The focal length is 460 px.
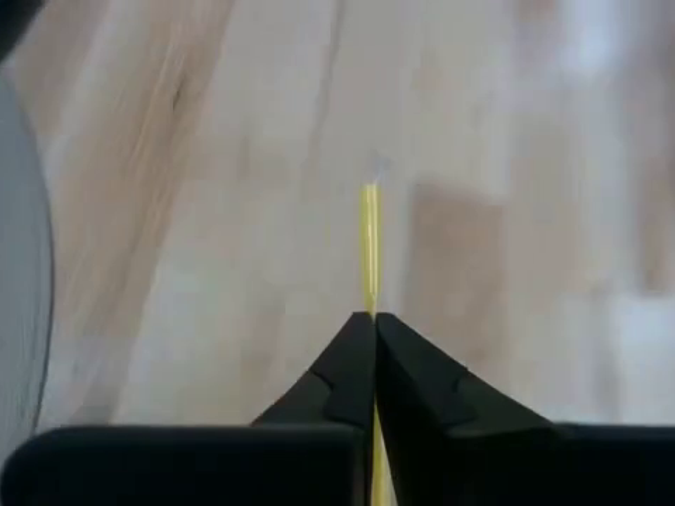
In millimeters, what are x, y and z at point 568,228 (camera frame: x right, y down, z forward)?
(113, -12, 222)

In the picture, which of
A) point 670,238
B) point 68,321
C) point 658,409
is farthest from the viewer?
point 670,238

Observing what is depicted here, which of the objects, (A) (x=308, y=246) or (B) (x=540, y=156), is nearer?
(A) (x=308, y=246)

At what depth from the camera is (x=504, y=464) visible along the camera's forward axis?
0.043 m

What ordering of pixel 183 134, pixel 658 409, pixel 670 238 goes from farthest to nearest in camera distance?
pixel 670 238, pixel 658 409, pixel 183 134

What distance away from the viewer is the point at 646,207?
24.0cm

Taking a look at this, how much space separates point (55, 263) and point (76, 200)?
0.024 metres

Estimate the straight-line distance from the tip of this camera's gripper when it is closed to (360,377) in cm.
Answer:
3.7

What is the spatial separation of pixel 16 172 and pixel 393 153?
0.483 ft

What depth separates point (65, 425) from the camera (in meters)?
0.142

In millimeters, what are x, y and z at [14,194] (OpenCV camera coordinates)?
(-112, -20, 156)

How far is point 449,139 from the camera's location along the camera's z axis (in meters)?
0.216

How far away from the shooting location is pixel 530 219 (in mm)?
217

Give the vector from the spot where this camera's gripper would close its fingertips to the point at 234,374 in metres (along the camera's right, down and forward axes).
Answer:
(-0.046, 0.023, 0.052)

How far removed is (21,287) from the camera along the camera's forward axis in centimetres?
14.9

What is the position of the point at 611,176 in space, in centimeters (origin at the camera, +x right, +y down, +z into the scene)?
(14.4, -4.0, 23.9)

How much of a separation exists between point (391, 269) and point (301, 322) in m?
0.044

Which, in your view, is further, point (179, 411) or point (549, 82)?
point (549, 82)

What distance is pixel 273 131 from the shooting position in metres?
0.192

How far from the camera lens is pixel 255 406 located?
160 millimetres

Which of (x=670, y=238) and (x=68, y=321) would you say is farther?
(x=670, y=238)

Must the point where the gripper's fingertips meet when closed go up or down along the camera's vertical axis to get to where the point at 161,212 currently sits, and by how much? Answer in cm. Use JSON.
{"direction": "up", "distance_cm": 3.5}

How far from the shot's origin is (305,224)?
18.5cm

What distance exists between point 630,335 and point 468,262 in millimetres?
88

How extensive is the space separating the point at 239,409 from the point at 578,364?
0.486 feet

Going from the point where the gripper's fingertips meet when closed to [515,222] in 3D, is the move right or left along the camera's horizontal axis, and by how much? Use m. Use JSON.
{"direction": "right", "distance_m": 0.074}

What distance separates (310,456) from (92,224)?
15.6cm
